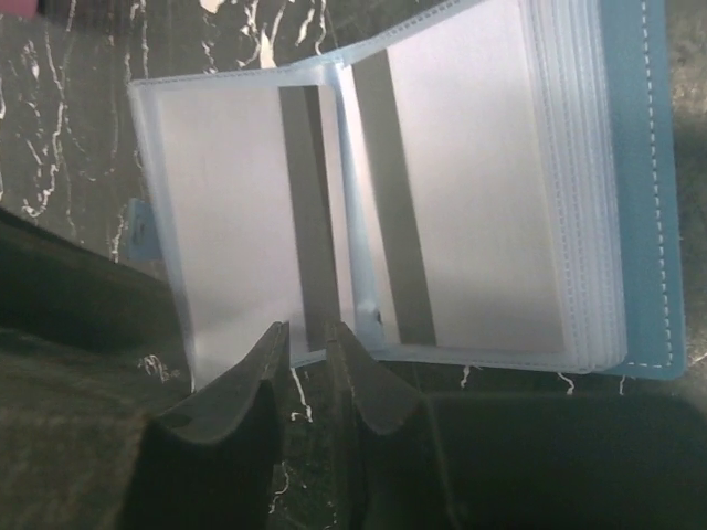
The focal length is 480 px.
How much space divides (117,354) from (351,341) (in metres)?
0.077

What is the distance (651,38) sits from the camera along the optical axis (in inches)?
4.44

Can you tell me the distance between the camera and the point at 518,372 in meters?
0.147

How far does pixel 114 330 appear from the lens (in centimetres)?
14.0

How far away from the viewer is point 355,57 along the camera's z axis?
14.2cm

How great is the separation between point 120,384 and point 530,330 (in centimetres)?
9.8

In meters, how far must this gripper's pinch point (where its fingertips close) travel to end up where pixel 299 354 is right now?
0.024

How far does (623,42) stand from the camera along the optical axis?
0.113 meters

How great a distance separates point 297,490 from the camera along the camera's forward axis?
0.203 metres

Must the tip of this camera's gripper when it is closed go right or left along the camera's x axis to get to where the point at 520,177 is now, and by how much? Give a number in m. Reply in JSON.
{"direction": "right", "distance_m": 0.054}

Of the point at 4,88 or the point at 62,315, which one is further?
the point at 4,88

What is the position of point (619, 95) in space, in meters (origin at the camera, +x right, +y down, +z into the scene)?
(0.060, -0.038, 0.113)

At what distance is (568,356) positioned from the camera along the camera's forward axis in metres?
0.122

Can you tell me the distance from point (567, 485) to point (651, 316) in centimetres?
10.6

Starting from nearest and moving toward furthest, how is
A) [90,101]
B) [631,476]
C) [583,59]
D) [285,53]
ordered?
[631,476]
[583,59]
[285,53]
[90,101]

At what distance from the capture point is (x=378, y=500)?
0.057 meters

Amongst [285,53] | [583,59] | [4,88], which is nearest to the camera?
[583,59]

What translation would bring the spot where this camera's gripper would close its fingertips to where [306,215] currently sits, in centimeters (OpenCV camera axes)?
(-0.1, -3.7, 0.7)

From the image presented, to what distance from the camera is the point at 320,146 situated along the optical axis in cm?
15.2

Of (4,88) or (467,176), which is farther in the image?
(4,88)

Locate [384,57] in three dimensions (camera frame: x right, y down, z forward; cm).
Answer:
(0.8, -5.7, 13.3)

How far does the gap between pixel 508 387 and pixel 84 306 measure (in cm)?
13.0

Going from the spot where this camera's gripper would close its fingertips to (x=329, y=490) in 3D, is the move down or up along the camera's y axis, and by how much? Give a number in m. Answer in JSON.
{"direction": "down", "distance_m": 0.072}

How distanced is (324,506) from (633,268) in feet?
0.489

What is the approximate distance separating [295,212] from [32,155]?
202 millimetres

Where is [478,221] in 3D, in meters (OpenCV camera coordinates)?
(0.032, -0.011, 0.126)
